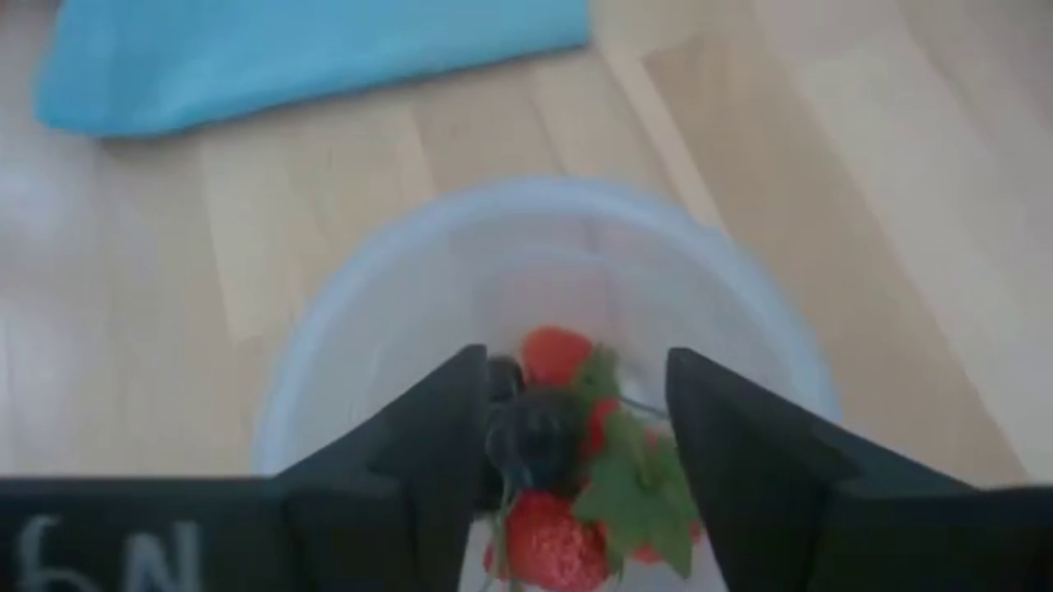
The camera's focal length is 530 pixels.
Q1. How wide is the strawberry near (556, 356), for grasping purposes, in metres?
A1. 0.021 metres.

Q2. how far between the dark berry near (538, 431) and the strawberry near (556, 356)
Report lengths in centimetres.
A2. 2.6 centimetres.

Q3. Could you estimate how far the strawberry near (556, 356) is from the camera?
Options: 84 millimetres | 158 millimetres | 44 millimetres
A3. 158 millimetres

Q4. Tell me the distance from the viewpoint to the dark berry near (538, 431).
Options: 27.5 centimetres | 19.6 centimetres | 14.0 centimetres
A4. 14.0 centimetres

